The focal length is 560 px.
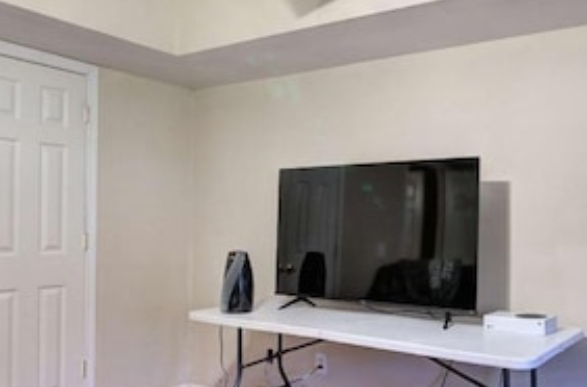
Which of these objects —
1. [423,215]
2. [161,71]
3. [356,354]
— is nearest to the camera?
[423,215]

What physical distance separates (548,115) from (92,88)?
2.63 metres

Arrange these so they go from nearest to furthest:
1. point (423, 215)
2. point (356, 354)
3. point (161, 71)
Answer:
point (423, 215)
point (356, 354)
point (161, 71)

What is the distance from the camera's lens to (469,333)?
7.59 ft

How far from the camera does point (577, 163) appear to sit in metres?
2.43

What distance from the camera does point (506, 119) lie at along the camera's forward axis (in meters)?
2.67

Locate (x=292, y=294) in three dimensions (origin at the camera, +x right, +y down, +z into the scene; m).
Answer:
(0.02, 0.58, 3.17)

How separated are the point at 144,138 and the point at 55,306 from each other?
3.84ft

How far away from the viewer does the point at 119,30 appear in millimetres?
3118

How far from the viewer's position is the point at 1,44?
3.29 m

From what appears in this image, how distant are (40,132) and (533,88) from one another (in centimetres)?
268

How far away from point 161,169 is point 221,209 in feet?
1.55

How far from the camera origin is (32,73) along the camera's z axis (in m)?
3.41

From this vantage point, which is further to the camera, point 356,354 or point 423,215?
point 356,354

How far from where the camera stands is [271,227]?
364cm

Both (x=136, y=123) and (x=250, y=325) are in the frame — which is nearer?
(x=250, y=325)

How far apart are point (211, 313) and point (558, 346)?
70.7 inches

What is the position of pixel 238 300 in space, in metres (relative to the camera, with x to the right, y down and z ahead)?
(-0.27, 0.58, 3.07)

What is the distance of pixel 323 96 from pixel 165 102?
3.93ft

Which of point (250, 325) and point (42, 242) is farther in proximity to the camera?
point (42, 242)

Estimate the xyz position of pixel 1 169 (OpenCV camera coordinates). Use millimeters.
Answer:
(-1488, -110, 3285)

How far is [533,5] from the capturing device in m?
2.27

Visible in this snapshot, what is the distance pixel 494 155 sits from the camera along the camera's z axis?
8.88 feet
